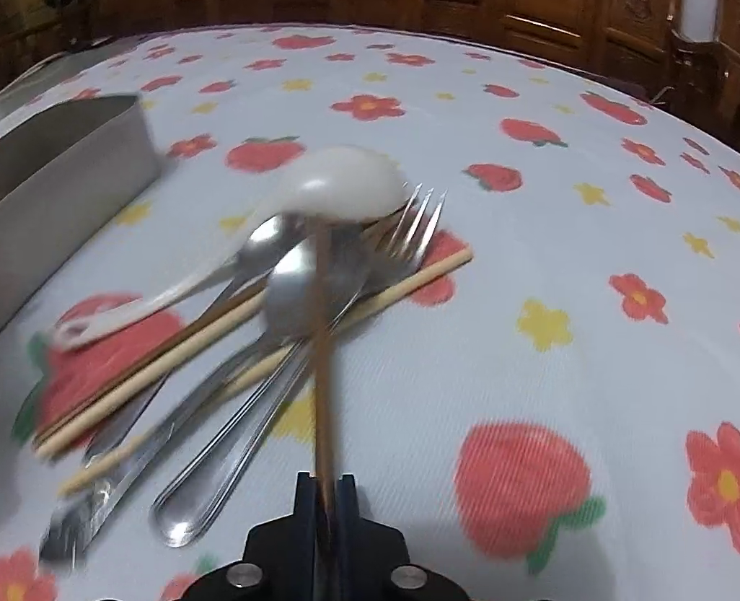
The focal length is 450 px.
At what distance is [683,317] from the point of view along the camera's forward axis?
0.19 metres

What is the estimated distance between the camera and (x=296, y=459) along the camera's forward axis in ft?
0.43

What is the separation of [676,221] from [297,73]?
35.6 cm

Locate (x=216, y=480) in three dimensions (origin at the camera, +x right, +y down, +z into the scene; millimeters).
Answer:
(-48, 55, 124)

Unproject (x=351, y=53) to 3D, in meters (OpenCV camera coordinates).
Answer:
(-0.014, -0.289, 0.459)

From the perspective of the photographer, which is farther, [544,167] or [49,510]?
[544,167]

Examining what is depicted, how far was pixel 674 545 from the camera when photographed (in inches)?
4.32

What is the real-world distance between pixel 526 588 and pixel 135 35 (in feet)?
6.59

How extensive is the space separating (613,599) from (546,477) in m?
0.05

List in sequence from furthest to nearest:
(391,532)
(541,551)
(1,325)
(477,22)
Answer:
(477,22) → (1,325) → (541,551) → (391,532)

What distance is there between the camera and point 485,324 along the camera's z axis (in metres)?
0.17

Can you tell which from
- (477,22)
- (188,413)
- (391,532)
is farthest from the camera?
(477,22)

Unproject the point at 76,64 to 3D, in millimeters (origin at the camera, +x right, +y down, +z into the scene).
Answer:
(-540, -496, 639)

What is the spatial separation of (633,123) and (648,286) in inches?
11.60

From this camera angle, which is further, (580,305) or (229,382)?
(580,305)

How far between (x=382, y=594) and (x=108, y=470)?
0.10m

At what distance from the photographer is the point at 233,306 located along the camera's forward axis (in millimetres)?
171

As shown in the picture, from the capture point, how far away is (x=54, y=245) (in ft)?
0.62

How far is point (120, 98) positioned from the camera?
23.4 centimetres

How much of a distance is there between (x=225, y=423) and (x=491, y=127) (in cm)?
28.7

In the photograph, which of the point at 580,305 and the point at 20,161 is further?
the point at 20,161

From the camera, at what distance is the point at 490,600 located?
0.332ft

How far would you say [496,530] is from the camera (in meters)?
0.12
